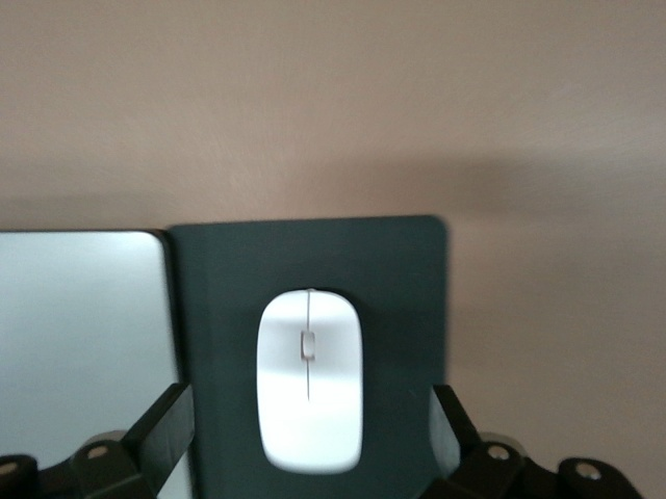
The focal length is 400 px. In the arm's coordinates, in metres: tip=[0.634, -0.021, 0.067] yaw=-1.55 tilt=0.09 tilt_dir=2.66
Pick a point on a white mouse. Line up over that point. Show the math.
White mouse: pixel (308, 342)
Spot straight below the gripper: (321, 354)
Gap right in the picture: about -0.007 m
Gap up in the picture: about 0.006 m
Picture right, in the arm's axes = (cos(yaw), sin(yaw)) = (cos(-1.55), sin(-1.55)) = (0.021, -1.000)
Picture up, in the arm's axes = (-sin(yaw), cos(yaw)) = (1.000, 0.021)
Move = gap right * picture right + gap up * picture up = -0.007 * (0.021, -1.000) + 0.006 * (1.000, 0.021) = (0.006, 0.007) m
Target = tip + move = (0.634, -0.021) + (0.006, 0.007) = (0.640, -0.014) m
Distance to move = sqrt(0.006^2 + 0.007^2) = 0.009 m
Already lined up (within 0.02 m)? 0.009 < 0.02, so yes
